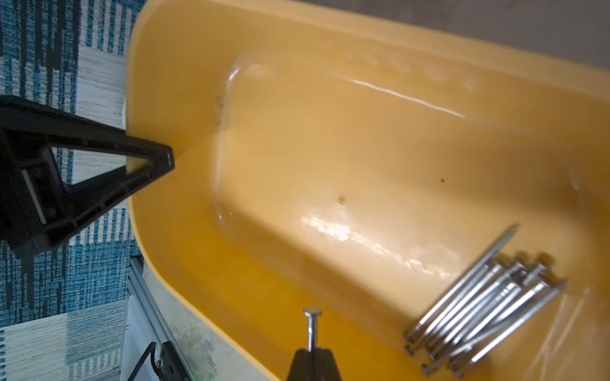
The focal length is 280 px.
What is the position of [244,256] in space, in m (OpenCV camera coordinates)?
(-0.047, 0.049, 0.223)

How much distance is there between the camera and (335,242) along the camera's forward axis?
20.0 cm

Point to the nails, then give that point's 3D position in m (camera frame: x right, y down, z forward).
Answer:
(482,306), at (0.098, 0.060, 0.151)

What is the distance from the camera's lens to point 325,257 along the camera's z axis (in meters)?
0.205

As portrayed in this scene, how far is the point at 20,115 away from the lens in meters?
0.135

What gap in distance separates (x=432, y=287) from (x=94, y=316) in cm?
69.5

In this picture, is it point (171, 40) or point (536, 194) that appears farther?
point (171, 40)

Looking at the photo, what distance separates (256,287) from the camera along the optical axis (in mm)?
203

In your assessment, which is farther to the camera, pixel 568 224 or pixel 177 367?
pixel 177 367

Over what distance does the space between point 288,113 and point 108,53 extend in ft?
1.366

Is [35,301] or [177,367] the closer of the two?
[177,367]

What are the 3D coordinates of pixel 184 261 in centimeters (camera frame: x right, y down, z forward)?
(-8.6, 4.8, 20.4)

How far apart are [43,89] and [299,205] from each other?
1.472 feet

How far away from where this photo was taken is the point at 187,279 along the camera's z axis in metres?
0.194

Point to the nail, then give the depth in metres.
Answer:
(312,326), 0.092 metres

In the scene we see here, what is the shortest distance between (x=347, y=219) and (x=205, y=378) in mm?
342

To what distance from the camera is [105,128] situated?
0.535 feet

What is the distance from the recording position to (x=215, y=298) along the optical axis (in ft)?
0.618

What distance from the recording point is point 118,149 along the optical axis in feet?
0.554
